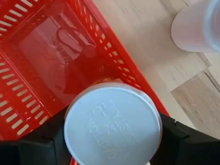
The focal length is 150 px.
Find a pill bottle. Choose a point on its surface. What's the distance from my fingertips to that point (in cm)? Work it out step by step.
Where the fingertips would meet: at (108, 108), depth ≈ 10.9 cm
Pill bottle: at (112, 124), depth ≈ 6.9 cm
Forward = object depth - fingertip depth = 6.9 - 10.9 = -4.0 cm
Right of the fingertips ≈ -0.2 cm
Down from the fingertips ≈ 0.1 cm
Straight-line distance = sqrt(forward^2 + right^2 + down^2) = sqrt((-4.0)^2 + (-0.2)^2 + 0.1^2) = 4.0 cm
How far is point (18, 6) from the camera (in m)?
0.13
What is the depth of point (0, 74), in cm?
13.9
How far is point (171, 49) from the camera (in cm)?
14.0
